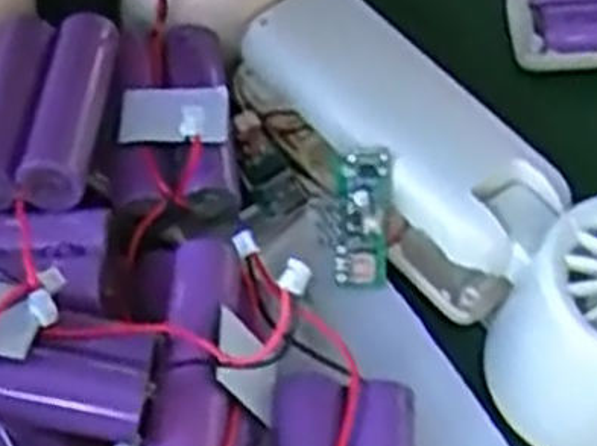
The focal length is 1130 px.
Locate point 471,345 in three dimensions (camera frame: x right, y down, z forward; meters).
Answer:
(0.050, 0.035, 0.330)

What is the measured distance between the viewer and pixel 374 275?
31.9 cm

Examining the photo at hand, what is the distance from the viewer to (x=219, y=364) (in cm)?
26.7

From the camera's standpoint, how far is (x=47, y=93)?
12.23 inches

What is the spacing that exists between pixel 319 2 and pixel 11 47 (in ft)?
0.316

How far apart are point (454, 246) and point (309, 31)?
8.6 centimetres

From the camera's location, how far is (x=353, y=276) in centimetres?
31.7

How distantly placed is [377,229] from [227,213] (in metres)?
0.043

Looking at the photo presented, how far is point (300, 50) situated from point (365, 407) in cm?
11.8

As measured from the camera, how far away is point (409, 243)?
327 millimetres

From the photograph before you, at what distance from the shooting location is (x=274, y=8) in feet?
1.151

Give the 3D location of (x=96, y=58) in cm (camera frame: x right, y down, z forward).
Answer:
(-5.9, -4.8, 32.5)

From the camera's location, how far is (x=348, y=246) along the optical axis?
0.317 metres

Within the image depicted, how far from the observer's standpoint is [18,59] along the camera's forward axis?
320 millimetres

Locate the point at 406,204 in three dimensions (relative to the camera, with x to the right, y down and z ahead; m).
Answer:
(0.030, -0.005, 0.317)

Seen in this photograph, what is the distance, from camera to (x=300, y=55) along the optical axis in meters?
0.345
